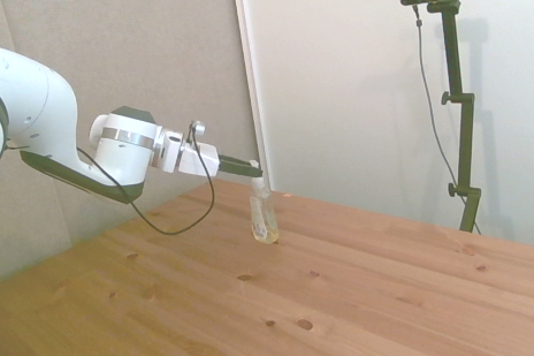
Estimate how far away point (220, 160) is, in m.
0.935
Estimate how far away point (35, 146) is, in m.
0.643
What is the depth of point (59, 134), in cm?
65.2
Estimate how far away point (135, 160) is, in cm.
81.8
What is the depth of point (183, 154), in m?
0.878
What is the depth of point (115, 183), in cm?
79.3
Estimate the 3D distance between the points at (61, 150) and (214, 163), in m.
0.289
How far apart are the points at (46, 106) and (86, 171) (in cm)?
15.2
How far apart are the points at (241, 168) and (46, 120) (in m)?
0.418
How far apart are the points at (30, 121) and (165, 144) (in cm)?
32.5
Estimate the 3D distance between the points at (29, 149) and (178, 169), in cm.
28.8
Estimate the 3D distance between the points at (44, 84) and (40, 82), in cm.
0.7
